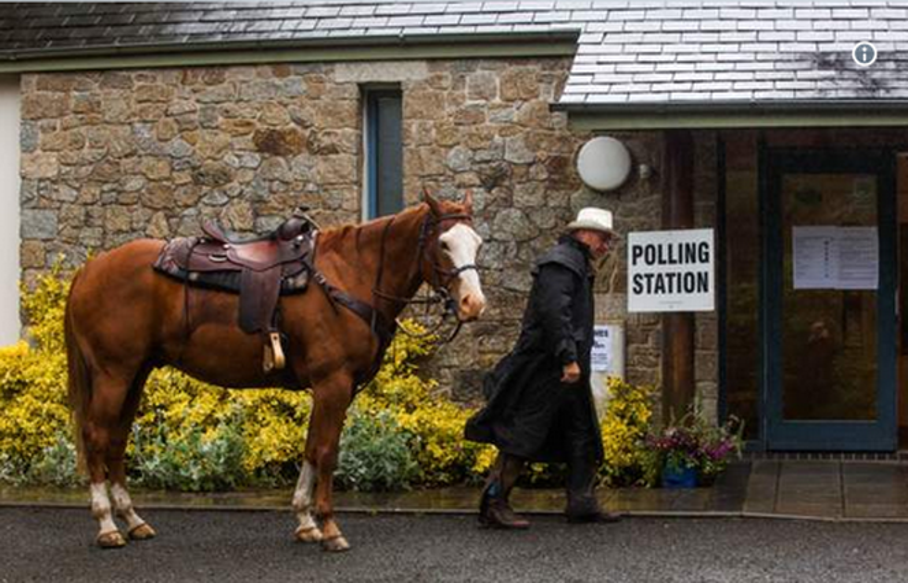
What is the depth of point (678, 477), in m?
11.70
